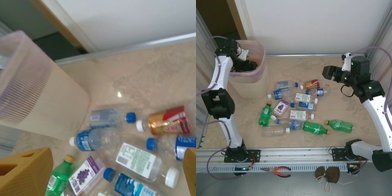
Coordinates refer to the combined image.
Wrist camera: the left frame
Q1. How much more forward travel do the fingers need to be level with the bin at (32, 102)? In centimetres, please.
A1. 28.8 centimetres in the pointing direction.

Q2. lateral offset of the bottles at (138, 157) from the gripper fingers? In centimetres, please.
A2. For the bottles at (138, 157): 4.8 centimetres to the right.

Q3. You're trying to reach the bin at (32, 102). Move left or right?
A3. From what I can see, left.

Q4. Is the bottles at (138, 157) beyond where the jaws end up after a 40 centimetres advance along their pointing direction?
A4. Nope

